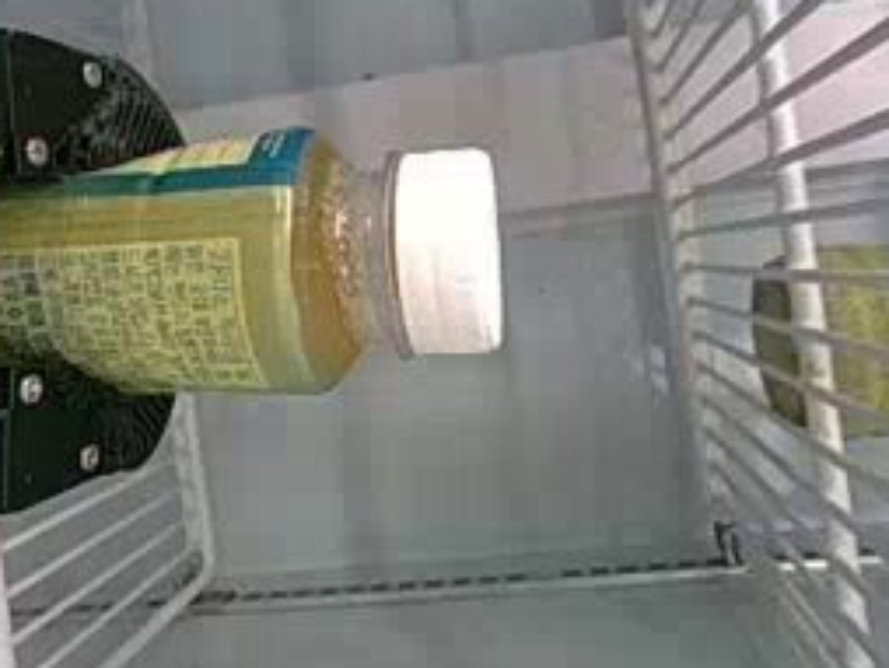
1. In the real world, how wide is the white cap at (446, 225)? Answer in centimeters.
1.9 cm
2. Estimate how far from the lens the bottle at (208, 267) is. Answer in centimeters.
13.9 cm
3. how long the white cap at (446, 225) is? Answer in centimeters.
3.9 cm
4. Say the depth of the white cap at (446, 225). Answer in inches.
5.5 in
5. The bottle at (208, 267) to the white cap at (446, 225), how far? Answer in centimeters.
4.4 cm
